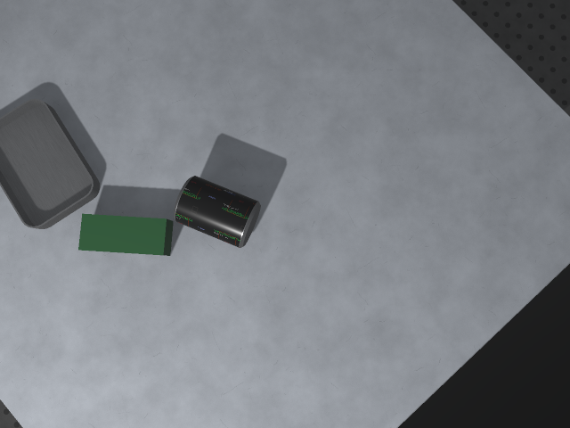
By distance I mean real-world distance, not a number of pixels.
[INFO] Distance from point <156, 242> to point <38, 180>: 0.226 m
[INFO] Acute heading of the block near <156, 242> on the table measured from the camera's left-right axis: 4 deg
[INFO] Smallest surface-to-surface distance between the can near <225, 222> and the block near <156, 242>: 0.012 m
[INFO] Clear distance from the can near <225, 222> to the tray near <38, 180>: 0.138 m
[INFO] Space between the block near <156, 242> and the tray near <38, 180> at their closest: 0.023 m
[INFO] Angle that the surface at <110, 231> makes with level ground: 0 deg
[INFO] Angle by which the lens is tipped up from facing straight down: 6 deg
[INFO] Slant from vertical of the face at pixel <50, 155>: 90 deg
